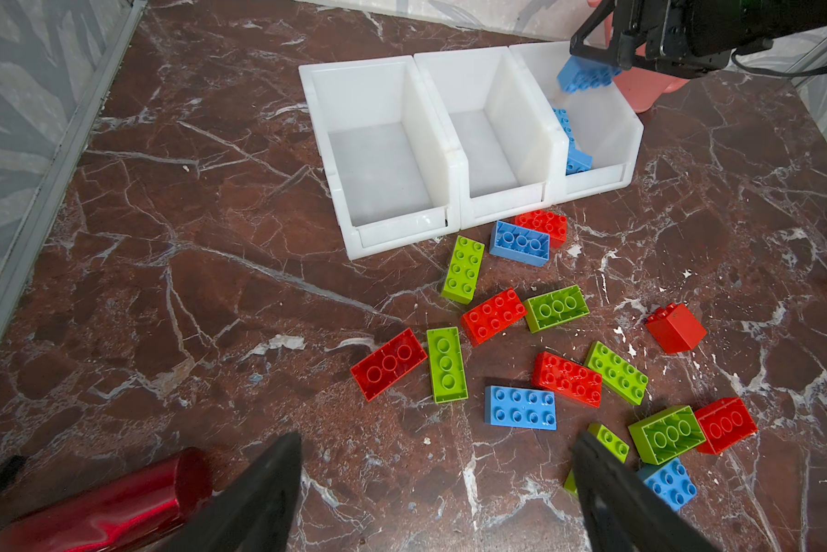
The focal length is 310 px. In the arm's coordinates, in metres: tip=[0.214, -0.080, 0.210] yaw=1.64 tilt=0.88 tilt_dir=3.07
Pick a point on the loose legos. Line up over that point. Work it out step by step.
Loose legos: at (493, 315)
Spot straight below the gripper: (395, 428)
Offset right in the picture ≈ 0.094 m
Offset up in the picture ≈ 0.097 m
Picture right, in the arm's axes = (cos(yaw), sin(yaw)) = (cos(1.64), sin(1.64)) = (-0.069, 0.998)
Picture up, in the arm's axes = (-sin(yaw), cos(yaw)) = (-0.998, -0.069)
Move = offset right × picture right + offset up × picture up = 0.094 × (-0.069, 0.998) + 0.097 × (-0.998, -0.069) = (-0.103, 0.087) m
Goal = tip + move = (0.214, -0.080) + (-0.103, 0.087) = (0.111, 0.007) m
Distance to move = √((-0.103)² + 0.087²) = 0.135 m
Lined up already (within 0.02 m)? 0.135 ≥ 0.02, so no
